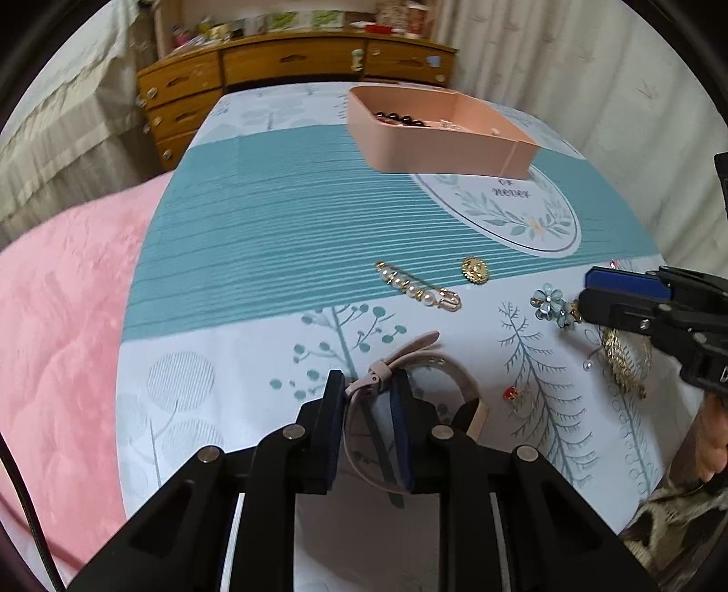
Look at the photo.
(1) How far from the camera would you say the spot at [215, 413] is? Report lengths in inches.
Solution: approx. 4.5 in
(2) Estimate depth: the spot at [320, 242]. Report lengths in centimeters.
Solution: approx. 17.2 cm
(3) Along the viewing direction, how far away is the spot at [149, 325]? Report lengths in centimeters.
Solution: approx. 13.3 cm
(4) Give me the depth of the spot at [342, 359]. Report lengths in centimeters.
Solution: approx. 13.6 cm
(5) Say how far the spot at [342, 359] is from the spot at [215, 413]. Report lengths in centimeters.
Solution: approx. 7.0 cm
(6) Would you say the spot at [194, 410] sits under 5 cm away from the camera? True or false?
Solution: false
